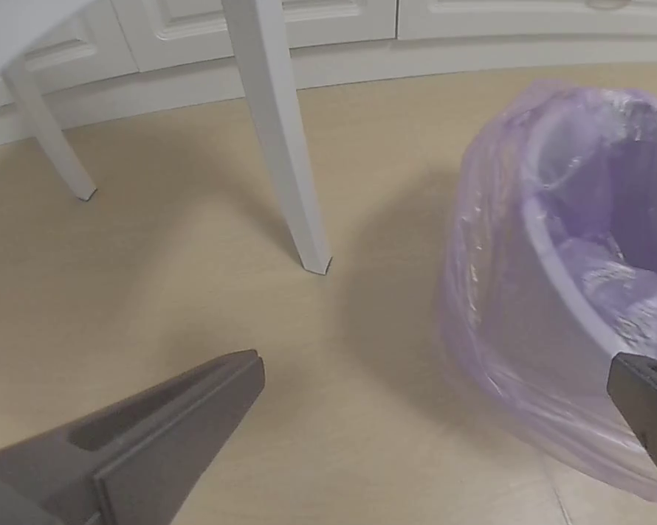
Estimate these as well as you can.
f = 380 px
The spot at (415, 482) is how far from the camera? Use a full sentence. Along the camera's viewing axis, the spot at (415, 482) is 32.5 centimetres out.
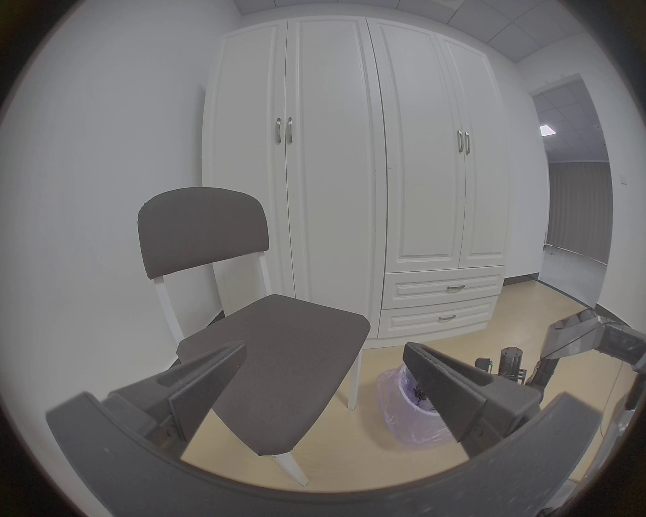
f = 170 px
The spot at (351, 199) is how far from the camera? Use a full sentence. Along the camera's viewing axis, the spot at (351, 199) is 66.0 centimetres out.
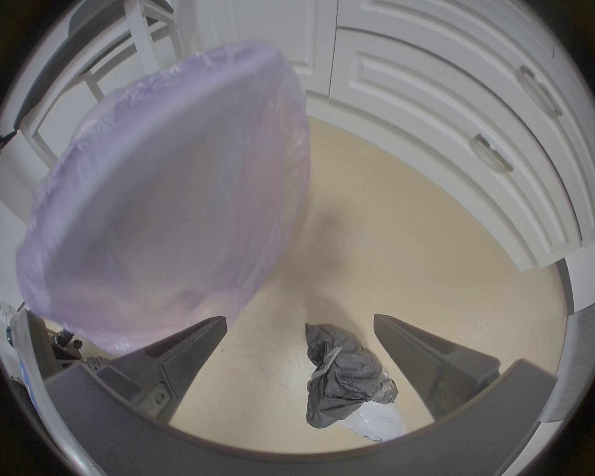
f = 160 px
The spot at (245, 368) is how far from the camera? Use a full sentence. Along the camera's viewing axis, the spot at (245, 368) is 19.2 centimetres out.
